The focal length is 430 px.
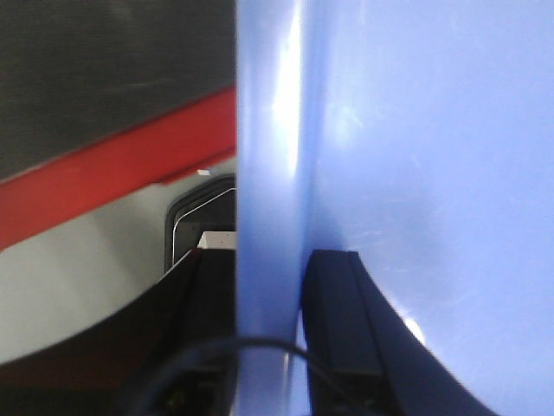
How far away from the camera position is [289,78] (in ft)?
0.300

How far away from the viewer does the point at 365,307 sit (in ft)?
0.294

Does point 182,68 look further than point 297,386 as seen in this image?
Yes

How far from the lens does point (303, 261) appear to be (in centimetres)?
11.0

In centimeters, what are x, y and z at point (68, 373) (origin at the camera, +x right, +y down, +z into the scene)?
(-2.8, 2.6, 6.1)

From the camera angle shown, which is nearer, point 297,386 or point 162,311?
point 162,311

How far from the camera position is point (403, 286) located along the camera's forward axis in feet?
0.447

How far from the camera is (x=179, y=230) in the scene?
88.0 cm

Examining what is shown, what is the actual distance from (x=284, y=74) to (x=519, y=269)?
0.339 feet

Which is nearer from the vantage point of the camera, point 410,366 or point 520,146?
point 410,366

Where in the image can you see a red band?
(104, 185)

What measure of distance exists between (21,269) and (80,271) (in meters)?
0.140

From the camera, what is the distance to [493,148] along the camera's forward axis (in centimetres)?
12.4

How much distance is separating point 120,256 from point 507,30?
1.067m

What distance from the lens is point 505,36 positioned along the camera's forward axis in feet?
0.379

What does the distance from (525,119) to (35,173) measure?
21.7cm

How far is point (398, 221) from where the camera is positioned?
5.11 inches

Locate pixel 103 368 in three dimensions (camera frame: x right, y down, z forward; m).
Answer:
(-0.024, 0.026, 0.063)
